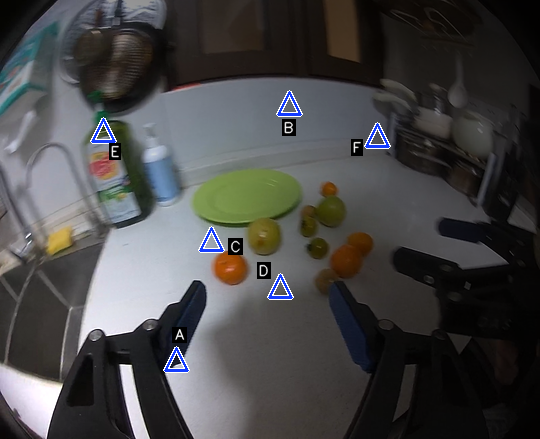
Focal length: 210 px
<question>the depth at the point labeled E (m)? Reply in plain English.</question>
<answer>0.257 metres or so.</answer>
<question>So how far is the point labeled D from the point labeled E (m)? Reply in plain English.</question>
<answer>Around 0.404 metres.</answer>
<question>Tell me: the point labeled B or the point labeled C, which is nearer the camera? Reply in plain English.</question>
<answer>The point labeled C, it seems.</answer>
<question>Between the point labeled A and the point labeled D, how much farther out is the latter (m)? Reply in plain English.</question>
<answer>Roughly 0.181 metres.</answer>
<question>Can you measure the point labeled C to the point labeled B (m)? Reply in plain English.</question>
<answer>About 0.401 metres apart.</answer>
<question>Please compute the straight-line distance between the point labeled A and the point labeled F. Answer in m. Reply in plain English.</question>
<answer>My estimate is 0.801 metres.</answer>
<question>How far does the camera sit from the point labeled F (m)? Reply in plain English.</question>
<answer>Estimated at 0.616 metres.</answer>
